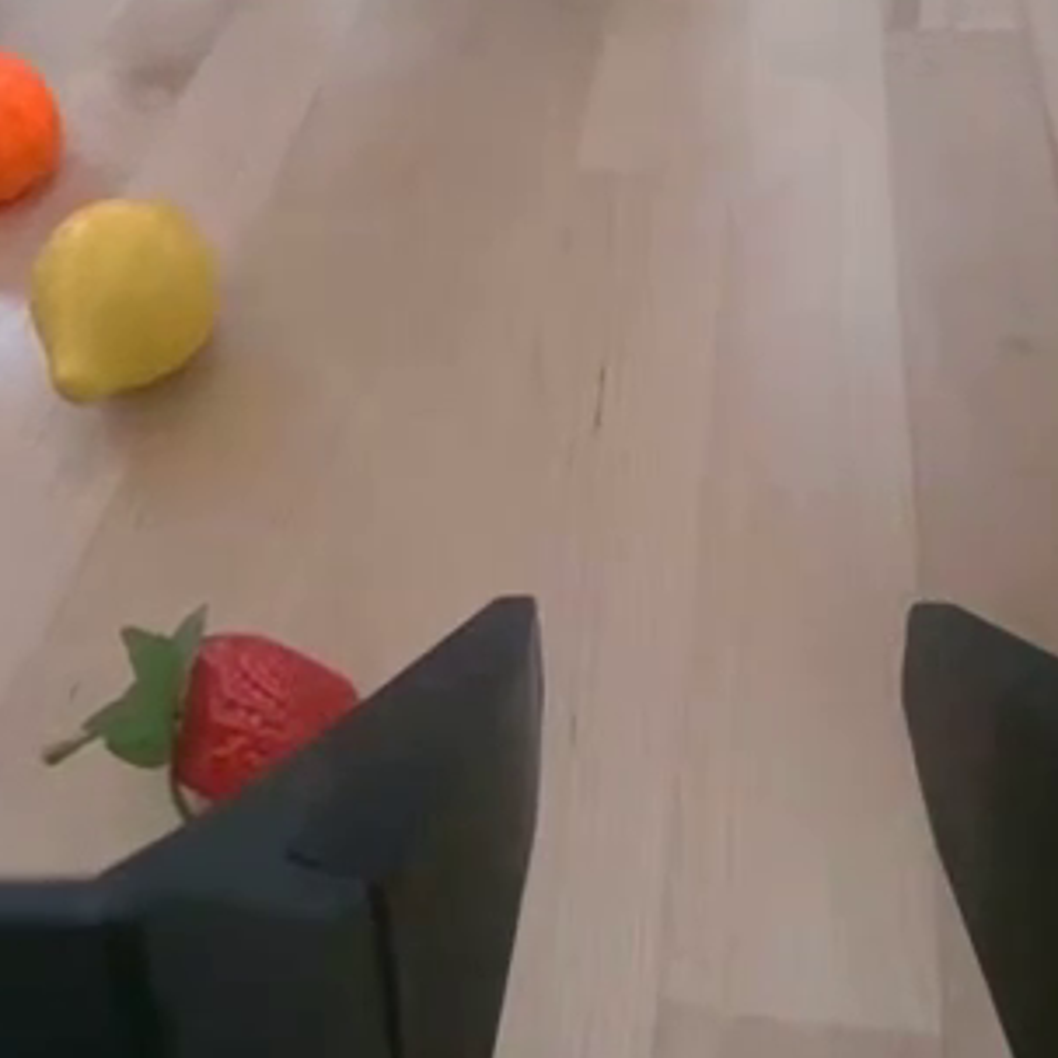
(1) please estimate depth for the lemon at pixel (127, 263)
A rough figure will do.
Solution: 27 centimetres.
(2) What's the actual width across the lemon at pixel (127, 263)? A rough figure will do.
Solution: 4 centimetres.
